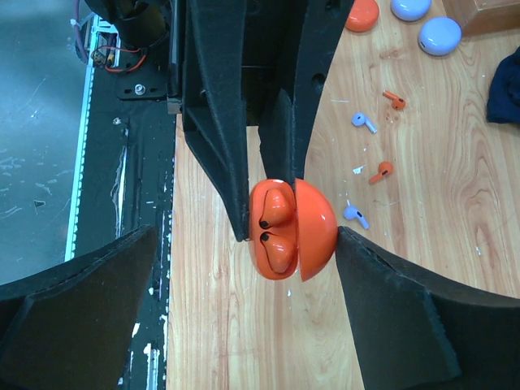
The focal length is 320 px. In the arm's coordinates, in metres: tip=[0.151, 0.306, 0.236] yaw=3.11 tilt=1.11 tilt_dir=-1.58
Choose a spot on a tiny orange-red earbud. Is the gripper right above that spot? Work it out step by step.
Tiny orange-red earbud: pixel (385, 168)
Spot straight below the gripper: (245, 236)
Gap right in the picture ≈ 0.149 m
Gap up in the picture ≈ 0.101 m
Picture right, in the arm's axes = (cos(yaw), sin(yaw)) = (cos(3.11), sin(3.11)) = (-1.000, 0.032)
Picture up, in the arm's axes = (-sin(yaw), cos(yaw)) = (-0.032, -1.000)
Move = gap right × picture right + gap up × picture up = 0.149 × (-1.000, 0.032) + 0.101 × (-0.032, -1.000) = (-0.152, -0.096) m
New position = tip + move = (0.151, 0.306) + (-0.152, -0.096) = (-0.001, 0.210) m
Length of the move = √((-0.152)² + (-0.096)²) = 0.180 m
Lined up (within 0.02 m)? 0.180 ≥ 0.02, so no
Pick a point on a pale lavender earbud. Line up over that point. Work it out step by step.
Pale lavender earbud: pixel (351, 213)
Spot straight below the gripper: (245, 236)
Gap right in the picture ≈ 0.106 m
Gap up in the picture ≈ 0.047 m
Picture right, in the arm's axes = (cos(yaw), sin(yaw)) = (cos(3.11), sin(3.11)) = (-1.000, 0.032)
Picture up, in the arm's axes = (-sin(yaw), cos(yaw)) = (-0.032, -1.000)
Move = gap right × picture right + gap up × picture up = 0.106 × (-1.000, 0.032) + 0.047 × (-0.032, -1.000) = (-0.108, -0.044) m
New position = tip + move = (0.151, 0.306) + (-0.108, -0.044) = (0.043, 0.262) m
Length of the move = √((-0.108)² + (-0.044)²) = 0.117 m
Lined up before moving (within 0.02 m)? 0.117 ≥ 0.02, so no
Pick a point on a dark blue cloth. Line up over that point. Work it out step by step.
Dark blue cloth: pixel (504, 89)
Spot straight below the gripper: (245, 236)
Gap right in the picture ≈ 0.296 m
Gap up in the picture ≈ 0.195 m
Picture right, in the arm's axes = (cos(yaw), sin(yaw)) = (cos(3.11), sin(3.11)) = (-1.000, 0.032)
Picture up, in the arm's axes = (-sin(yaw), cos(yaw)) = (-0.032, -1.000)
Move = gap right × picture right + gap up × picture up = 0.296 × (-1.000, 0.032) + 0.195 × (-0.032, -1.000) = (-0.302, -0.186) m
New position = tip + move = (0.151, 0.306) + (-0.302, -0.186) = (-0.151, 0.120) m
Length of the move = √((-0.302)² + (-0.186)²) = 0.355 m
Lined up before moving (within 0.02 m)? 0.355 ≥ 0.02, so no
